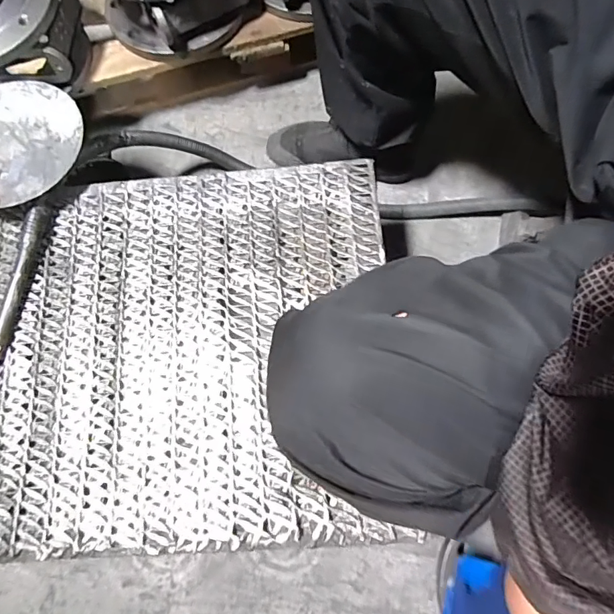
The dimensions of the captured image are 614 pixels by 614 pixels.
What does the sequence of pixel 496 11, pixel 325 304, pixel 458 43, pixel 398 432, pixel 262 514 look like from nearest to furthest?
pixel 398 432
pixel 325 304
pixel 496 11
pixel 458 43
pixel 262 514

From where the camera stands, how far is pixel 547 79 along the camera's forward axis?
0.368m

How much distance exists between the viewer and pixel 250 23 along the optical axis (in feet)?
2.200

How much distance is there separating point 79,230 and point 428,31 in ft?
1.364

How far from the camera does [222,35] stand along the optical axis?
2.139 feet

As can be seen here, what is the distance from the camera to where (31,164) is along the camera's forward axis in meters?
0.481

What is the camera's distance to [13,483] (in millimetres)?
446

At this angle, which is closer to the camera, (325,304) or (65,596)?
(325,304)

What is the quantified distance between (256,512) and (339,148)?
0.511 meters

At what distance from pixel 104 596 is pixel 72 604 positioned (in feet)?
0.130

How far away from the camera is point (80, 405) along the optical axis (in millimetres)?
466

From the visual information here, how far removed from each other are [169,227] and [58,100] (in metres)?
0.200

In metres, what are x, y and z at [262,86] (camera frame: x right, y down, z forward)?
(-0.082, -0.404, 0.812)

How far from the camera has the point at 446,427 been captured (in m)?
0.263

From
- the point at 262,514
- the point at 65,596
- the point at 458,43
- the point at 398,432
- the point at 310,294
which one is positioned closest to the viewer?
the point at 398,432

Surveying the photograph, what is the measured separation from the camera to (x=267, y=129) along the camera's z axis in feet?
2.543

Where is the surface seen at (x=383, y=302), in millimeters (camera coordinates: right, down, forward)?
(47, -3, 286)

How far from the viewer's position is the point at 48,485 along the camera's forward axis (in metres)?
0.446

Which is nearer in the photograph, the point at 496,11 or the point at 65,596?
the point at 496,11

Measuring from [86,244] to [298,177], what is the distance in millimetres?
254

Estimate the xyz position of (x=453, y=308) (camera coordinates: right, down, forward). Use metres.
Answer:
(0.087, 0.000, 0.280)

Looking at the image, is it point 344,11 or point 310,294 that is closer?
point 344,11

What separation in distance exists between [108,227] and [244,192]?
0.161m
